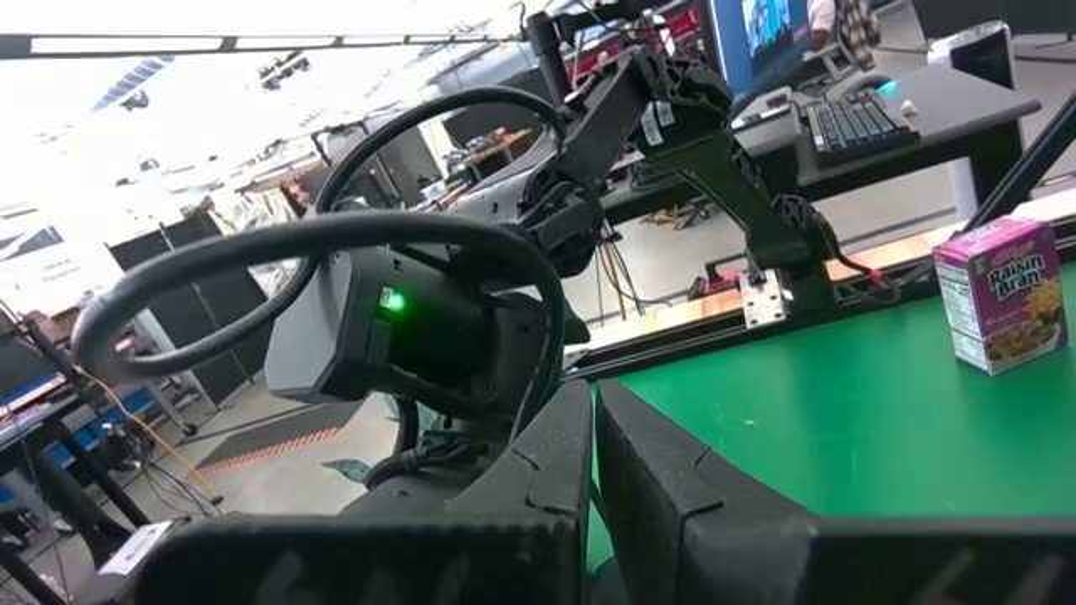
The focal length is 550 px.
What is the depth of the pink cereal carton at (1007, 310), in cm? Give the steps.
True span: about 12.7 cm
Endpoints: (988, 223), (1019, 363)
Span in the image = sqrt((1019 - 988)^2 + (363 - 223)^2) = 143 px
Depth = focal length * true span / span in the image = 550 * 12.7 / 143 = 48.8 cm
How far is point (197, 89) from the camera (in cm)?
467.2
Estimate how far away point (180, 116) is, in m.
4.64
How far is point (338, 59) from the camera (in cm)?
494.2
